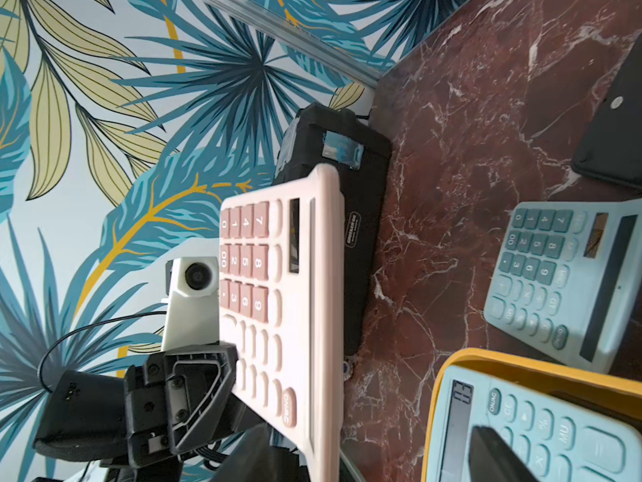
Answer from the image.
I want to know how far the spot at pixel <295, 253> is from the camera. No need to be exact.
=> It's roughly 165 millimeters from the lens.
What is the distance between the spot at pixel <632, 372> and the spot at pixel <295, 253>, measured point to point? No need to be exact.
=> Around 249 millimeters.
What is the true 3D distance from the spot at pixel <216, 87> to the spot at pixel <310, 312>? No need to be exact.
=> That's roughly 744 millimeters.
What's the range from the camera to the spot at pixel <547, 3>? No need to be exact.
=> 366 millimeters from the camera.
